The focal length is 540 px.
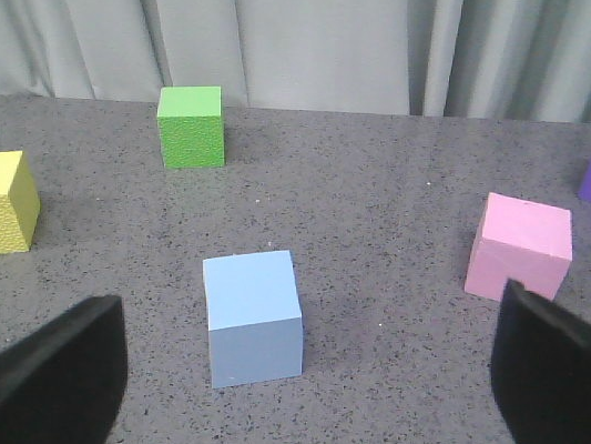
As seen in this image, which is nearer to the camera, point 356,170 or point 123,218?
point 123,218

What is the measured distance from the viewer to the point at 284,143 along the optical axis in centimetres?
59.6

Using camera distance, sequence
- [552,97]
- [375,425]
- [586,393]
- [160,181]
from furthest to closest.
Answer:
[552,97], [160,181], [375,425], [586,393]

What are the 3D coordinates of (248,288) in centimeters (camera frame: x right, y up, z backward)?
(-3.0, -4.2, -35.2)

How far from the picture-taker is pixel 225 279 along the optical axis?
35.7 centimetres

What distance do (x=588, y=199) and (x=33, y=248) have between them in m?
0.509

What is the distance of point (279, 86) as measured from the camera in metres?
0.646

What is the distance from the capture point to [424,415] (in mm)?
354

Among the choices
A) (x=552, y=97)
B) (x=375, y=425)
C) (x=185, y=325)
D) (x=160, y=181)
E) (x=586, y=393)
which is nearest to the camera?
(x=586, y=393)

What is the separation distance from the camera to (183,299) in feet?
1.390

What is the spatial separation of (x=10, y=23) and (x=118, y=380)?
635mm

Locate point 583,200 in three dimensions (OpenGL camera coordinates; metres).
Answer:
(0.282, 0.021, -0.529)

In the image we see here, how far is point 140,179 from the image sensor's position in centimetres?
53.9

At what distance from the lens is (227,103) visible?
653 millimetres

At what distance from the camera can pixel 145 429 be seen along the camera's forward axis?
13.54 inches

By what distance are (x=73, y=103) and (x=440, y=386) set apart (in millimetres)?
522

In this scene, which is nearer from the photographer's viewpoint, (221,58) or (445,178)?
(445,178)

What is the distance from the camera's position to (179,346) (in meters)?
0.391

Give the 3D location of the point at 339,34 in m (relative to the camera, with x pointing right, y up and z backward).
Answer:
(0.049, 0.208, -0.597)

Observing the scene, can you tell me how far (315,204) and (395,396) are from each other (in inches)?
8.13

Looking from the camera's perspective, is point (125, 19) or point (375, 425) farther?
point (125, 19)

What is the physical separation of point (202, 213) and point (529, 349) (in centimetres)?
43.1

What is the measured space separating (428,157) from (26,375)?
1.800 feet
